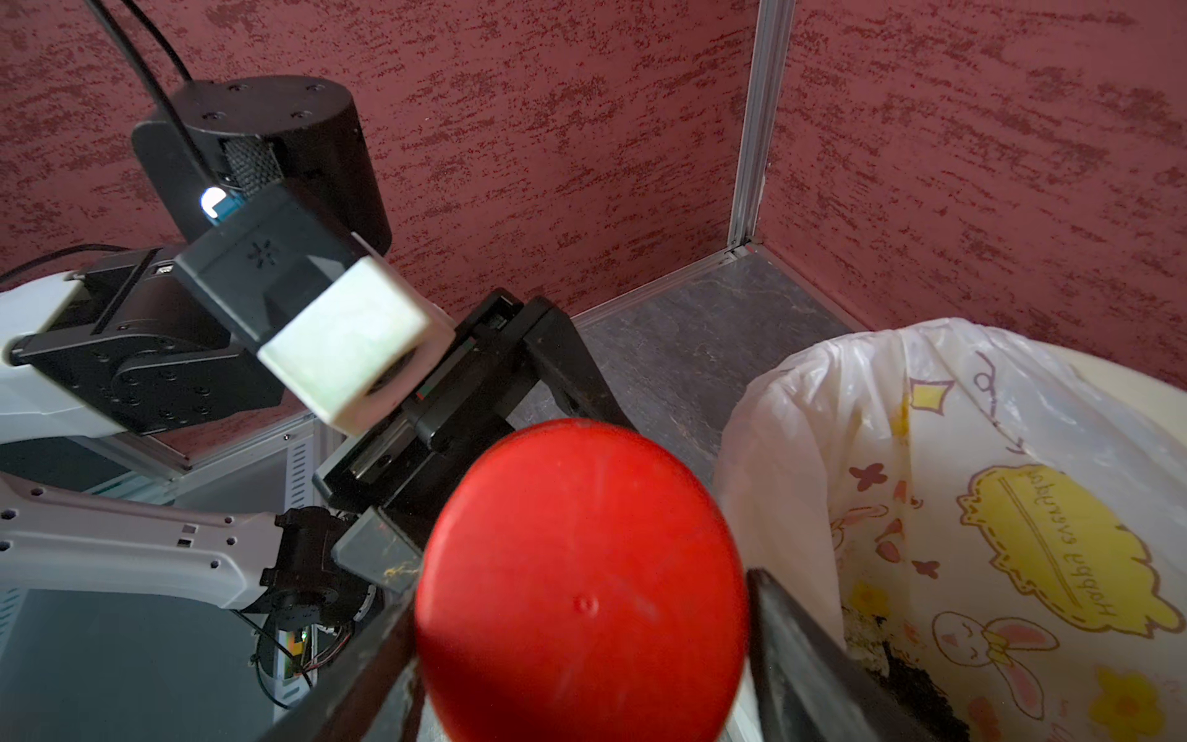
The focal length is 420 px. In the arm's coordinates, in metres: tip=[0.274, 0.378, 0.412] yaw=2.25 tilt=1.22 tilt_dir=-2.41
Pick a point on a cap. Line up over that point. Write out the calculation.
Cap: pixel (580, 598)
Going straight down, the gripper lands at: (588, 601)
Error right in the image ≈ 0.001 m
Error up in the image ≈ -0.005 m
Image right, in the arm's axes = (cos(yaw), sin(yaw)) = (cos(2.25), sin(2.25)) = (-0.628, 0.778)
Image up, in the arm's axes = (-sin(yaw), cos(yaw)) = (-0.778, -0.628)
Move = error right × image right + error up × image up = 0.001 × (-0.628, 0.778) + (-0.005) × (-0.778, -0.628) = (0.003, 0.004) m
New position = tip + move = (0.274, 0.378) + (0.003, 0.004) = (0.277, 0.382) m
Length of the move = √(0.003² + 0.004²) = 0.005 m
Lined up to begin with (within 0.02 m)? 0.005 < 0.02, so yes
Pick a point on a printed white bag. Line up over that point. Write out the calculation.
Printed white bag: pixel (964, 514)
Going straight down, the gripper lands at: (588, 601)
Error right in the image ≈ 0.209 m
Error up in the image ≈ 0.086 m
Image right, in the arm's axes = (cos(yaw), sin(yaw)) = (cos(2.25), sin(2.25)) = (-0.628, 0.778)
Image up, in the arm's axes = (-sin(yaw), cos(yaw)) = (-0.778, -0.628)
Move = error right × image right + error up × image up = 0.209 × (-0.628, 0.778) + 0.086 × (-0.778, -0.628) = (-0.198, 0.109) m
New position = tip + move = (0.274, 0.378) + (-0.198, 0.109) = (0.076, 0.487) m
Length of the move = √((-0.198)² + 0.109²) = 0.226 m
Lined up to begin with (within 0.02 m)? 0.226 ≥ 0.02, so no
